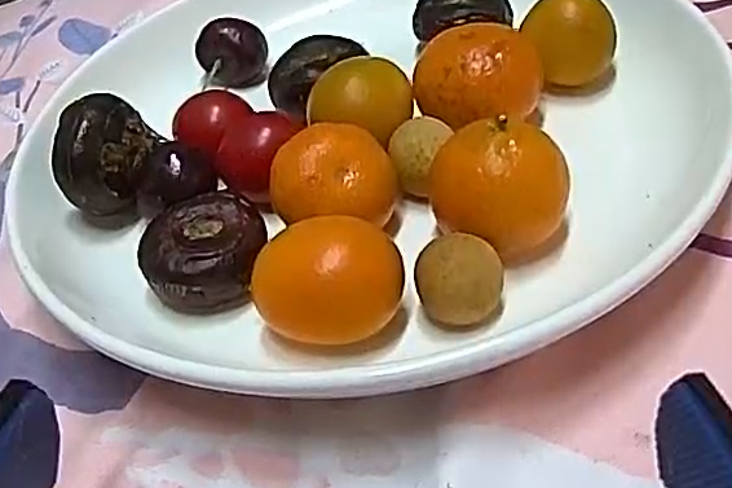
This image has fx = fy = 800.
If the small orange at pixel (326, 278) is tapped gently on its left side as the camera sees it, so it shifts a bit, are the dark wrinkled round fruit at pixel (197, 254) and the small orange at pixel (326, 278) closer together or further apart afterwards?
Further apart.
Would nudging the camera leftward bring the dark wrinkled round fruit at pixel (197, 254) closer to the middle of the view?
Yes.
